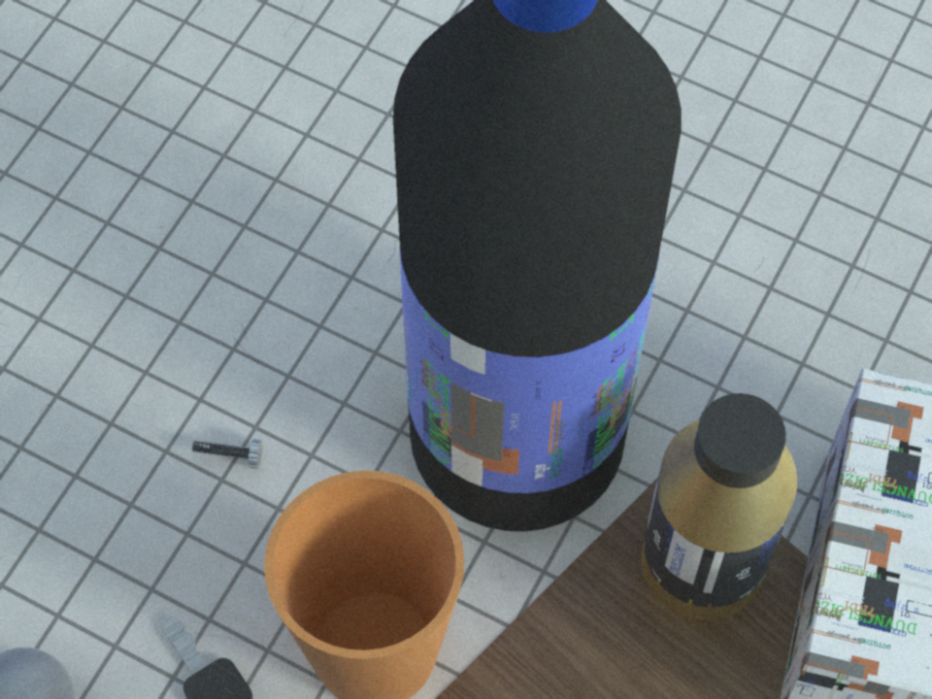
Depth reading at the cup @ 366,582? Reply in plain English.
Somewhere near 30.4 inches.
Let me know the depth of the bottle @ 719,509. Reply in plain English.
About 27.4 inches.
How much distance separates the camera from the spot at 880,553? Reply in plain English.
It's about 28.0 inches away.
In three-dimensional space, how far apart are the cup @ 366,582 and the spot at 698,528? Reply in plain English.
They're about 5.5 inches apart.
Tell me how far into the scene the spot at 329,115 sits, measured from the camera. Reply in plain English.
34.8 inches, roughly.
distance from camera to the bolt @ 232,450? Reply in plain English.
Close to 31.6 inches.
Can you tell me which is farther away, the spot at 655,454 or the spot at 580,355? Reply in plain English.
Looks like the spot at 655,454.
